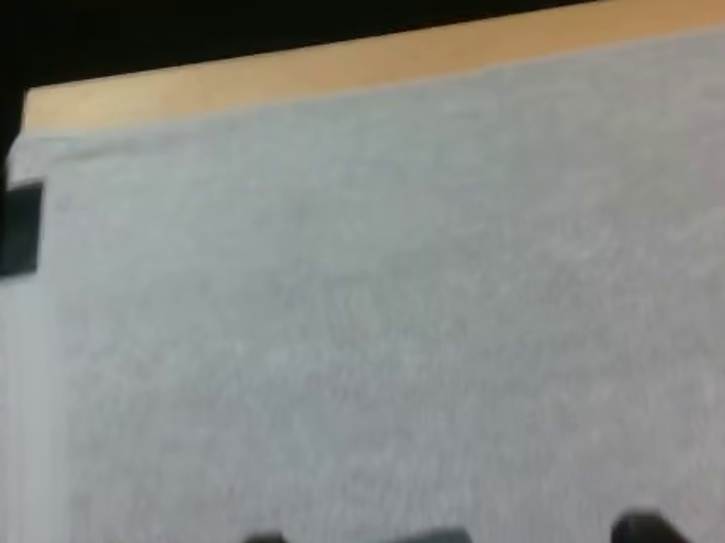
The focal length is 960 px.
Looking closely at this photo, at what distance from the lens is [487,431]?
18.91 inches

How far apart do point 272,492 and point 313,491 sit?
2.2cm

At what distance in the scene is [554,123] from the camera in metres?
0.588

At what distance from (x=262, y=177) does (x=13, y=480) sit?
0.237 metres

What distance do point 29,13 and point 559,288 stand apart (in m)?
0.498

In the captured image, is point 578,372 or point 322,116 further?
point 322,116

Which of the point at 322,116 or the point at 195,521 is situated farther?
the point at 322,116

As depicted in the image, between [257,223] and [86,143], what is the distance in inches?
5.70

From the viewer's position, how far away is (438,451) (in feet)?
1.576

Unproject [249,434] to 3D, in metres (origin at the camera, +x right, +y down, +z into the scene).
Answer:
(-0.060, 0.086, 0.512)

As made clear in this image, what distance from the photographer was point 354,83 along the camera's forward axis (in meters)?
0.644

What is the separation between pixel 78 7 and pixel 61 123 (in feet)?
0.439

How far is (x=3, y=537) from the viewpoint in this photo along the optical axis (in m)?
0.465

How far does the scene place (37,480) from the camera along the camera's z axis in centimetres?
48.2

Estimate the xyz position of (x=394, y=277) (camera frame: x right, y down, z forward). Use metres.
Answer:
(0.018, 0.003, 0.549)

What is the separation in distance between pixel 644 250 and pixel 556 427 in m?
0.116

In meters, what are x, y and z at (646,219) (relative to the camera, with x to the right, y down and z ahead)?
(0.157, -0.029, 0.532)

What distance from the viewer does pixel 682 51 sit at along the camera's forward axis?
597mm

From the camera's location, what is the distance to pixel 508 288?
52.7cm

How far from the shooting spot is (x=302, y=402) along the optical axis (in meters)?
0.516
